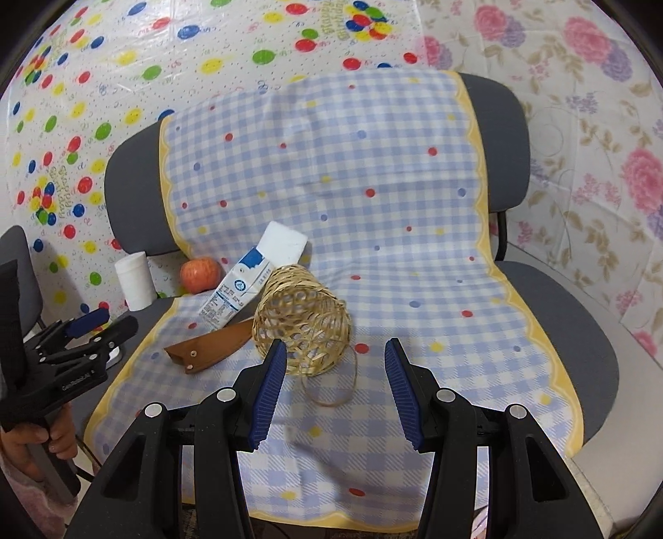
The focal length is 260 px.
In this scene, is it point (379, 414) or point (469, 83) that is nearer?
point (379, 414)

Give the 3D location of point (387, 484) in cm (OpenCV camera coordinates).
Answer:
(4.2, 16.1, 15.5)

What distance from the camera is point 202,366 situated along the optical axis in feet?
0.855

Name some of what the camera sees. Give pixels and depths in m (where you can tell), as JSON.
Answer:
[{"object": "chair seat", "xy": [580, 315]}, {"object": "woven bamboo basket", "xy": [301, 328], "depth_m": 0.302}]

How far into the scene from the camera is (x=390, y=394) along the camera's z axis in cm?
21.8

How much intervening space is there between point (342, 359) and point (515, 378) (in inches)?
7.38

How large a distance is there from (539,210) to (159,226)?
79.9 centimetres

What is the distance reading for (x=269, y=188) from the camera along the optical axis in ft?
1.271

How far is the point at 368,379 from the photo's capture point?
0.233m

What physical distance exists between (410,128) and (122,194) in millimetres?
573

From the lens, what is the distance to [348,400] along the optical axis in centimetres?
21.4

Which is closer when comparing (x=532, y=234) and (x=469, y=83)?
(x=469, y=83)

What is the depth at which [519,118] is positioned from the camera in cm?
30.3

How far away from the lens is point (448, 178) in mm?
371

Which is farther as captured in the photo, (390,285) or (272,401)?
(390,285)

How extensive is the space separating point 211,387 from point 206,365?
33mm

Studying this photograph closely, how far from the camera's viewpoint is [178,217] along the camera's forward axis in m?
0.401

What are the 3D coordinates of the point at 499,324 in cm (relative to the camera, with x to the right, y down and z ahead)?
(20.9, 5.2, 27.1)
